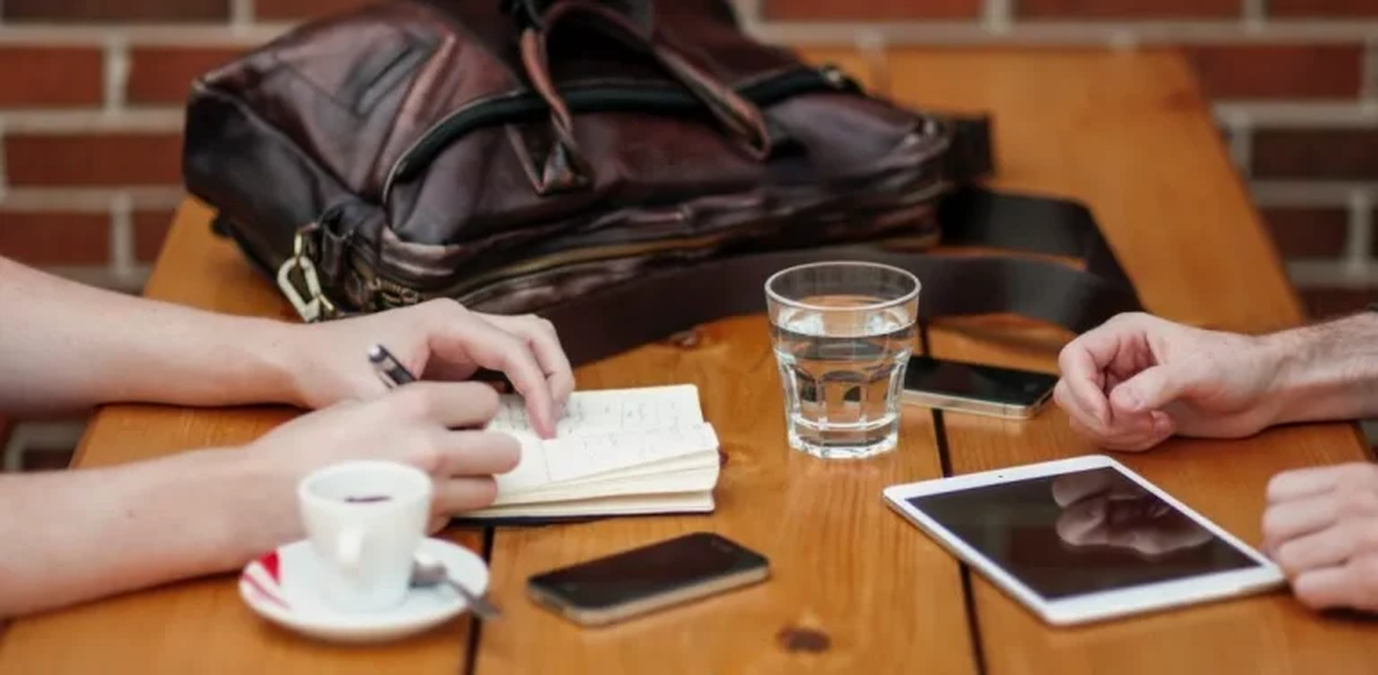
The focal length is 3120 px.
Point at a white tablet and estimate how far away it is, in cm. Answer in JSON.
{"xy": [1082, 539], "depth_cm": 152.1}
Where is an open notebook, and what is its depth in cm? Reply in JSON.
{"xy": [610, 456], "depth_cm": 158.4}
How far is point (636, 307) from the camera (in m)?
1.851
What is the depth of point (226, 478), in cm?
148.1
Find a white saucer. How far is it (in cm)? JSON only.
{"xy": [316, 618], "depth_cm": 141.4}
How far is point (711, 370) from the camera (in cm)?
181.2
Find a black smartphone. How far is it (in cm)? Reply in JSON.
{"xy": [648, 578], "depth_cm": 148.3}
